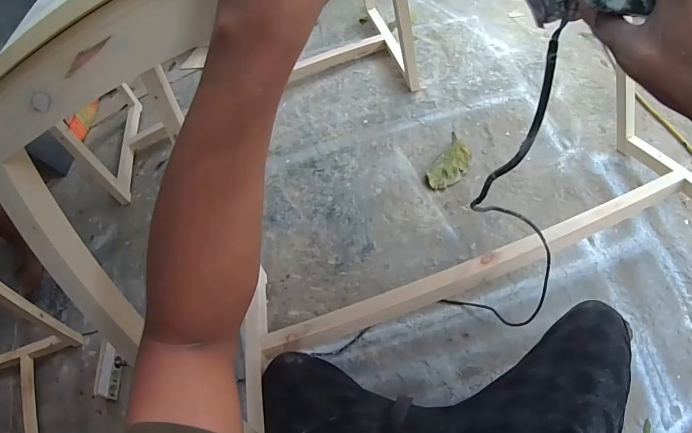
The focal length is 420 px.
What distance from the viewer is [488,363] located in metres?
0.866

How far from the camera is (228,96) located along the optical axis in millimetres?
240

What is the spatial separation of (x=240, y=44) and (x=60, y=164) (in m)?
1.836

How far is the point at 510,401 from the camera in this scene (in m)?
0.571

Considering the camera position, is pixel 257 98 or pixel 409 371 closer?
pixel 257 98

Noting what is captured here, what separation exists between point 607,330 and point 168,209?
673mm

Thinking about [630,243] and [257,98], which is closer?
[257,98]

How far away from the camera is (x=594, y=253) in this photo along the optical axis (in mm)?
925

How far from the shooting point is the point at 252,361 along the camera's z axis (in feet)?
2.647

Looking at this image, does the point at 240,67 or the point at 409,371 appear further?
the point at 409,371

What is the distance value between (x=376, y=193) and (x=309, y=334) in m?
0.478

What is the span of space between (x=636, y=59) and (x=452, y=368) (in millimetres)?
815

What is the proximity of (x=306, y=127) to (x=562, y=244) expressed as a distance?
87.1 centimetres

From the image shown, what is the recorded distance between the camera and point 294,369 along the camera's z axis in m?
0.715

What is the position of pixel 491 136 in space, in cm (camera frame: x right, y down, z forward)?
(42.6, -23.6, 117.6)

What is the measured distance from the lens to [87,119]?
5.602 ft

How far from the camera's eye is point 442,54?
138.9 centimetres

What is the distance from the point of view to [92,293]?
1.259 ft

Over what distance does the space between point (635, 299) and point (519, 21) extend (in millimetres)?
1168

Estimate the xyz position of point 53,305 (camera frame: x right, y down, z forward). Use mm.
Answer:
(-1070, 316, 1230)

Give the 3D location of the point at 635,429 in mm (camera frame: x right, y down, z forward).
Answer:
(627, 488, 686)
